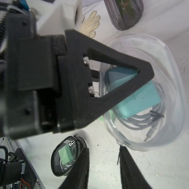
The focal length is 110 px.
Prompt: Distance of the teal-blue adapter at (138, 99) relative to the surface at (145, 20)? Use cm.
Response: 31.8 centimeters

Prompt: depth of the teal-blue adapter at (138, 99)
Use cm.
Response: 9.7 centimeters

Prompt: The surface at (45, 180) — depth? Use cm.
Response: 35.9 centimeters

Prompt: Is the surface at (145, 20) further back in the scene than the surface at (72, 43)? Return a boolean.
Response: true

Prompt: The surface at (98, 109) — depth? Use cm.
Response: 6.8 centimeters

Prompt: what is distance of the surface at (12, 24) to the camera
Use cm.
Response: 6.0 centimeters

